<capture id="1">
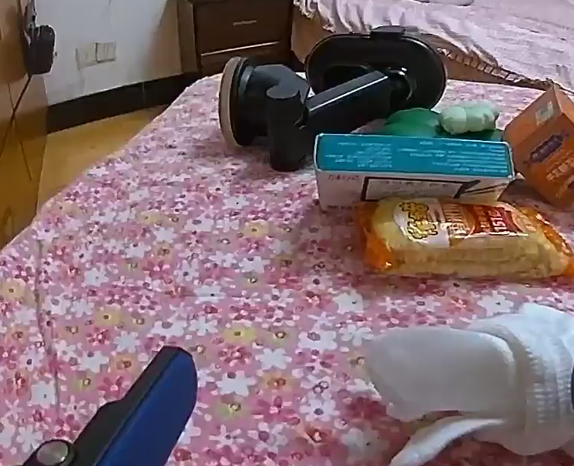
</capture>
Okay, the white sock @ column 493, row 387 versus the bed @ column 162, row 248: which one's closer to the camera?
white sock
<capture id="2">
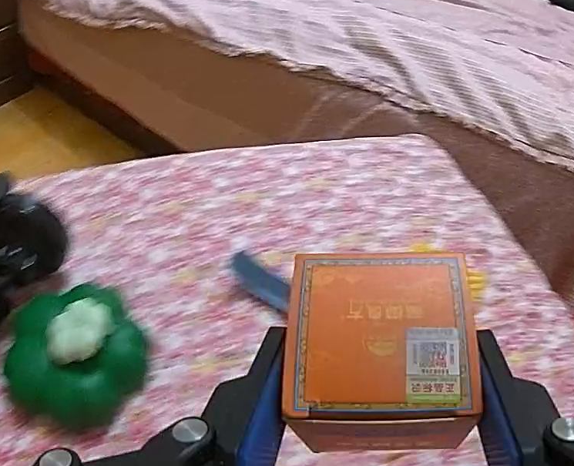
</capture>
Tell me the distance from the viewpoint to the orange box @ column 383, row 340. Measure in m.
0.099
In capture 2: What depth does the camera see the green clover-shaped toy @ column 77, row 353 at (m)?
0.230
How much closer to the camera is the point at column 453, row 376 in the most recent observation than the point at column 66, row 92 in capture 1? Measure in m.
1.797
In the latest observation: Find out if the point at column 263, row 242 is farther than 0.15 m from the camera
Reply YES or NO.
YES
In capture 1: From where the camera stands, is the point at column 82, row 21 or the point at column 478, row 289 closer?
point at column 478, row 289
